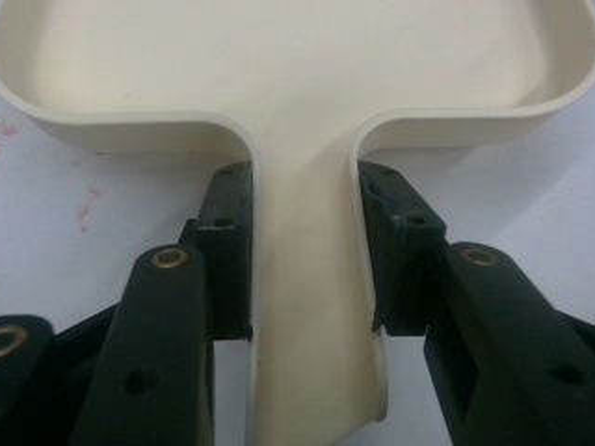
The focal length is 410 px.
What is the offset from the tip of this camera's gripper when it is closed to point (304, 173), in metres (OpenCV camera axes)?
(0.001, -0.009, 0.003)

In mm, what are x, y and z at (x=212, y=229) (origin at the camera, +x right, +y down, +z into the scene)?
(-15, 1, 72)

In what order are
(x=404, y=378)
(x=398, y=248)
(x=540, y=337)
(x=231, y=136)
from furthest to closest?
(x=404, y=378), (x=231, y=136), (x=398, y=248), (x=540, y=337)

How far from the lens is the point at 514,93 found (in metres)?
0.12

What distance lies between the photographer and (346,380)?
0.09 metres

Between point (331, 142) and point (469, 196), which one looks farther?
point (469, 196)

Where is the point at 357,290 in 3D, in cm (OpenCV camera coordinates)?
(1.5, 1.7, 9.9)

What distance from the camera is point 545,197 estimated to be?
0.14m

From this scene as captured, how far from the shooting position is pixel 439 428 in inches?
4.91

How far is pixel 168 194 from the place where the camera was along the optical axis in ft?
0.45

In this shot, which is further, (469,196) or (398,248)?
(469,196)

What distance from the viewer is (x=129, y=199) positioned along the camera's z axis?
0.14 metres

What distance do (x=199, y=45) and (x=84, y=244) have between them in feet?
0.25

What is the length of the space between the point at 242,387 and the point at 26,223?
0.09 metres

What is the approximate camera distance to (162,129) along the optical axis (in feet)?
0.32

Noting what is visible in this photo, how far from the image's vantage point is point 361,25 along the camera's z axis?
0.13 m

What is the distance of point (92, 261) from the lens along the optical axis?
13.4 centimetres

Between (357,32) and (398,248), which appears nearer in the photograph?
(398,248)

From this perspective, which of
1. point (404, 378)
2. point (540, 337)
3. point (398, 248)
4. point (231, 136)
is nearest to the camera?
point (540, 337)

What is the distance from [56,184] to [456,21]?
14.4cm

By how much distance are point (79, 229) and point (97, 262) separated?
1.4 cm

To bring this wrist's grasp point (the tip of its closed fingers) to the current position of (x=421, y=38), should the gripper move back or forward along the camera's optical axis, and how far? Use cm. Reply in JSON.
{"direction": "forward", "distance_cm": 1.9}

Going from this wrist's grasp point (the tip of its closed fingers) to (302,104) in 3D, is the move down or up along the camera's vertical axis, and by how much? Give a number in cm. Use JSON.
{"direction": "up", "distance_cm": 3.0}

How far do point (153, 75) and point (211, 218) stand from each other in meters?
0.07

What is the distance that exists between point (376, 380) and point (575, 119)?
0.408 feet

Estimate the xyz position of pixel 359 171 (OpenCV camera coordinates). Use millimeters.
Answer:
(15, -12, 98)

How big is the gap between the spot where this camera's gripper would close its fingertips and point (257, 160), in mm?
18
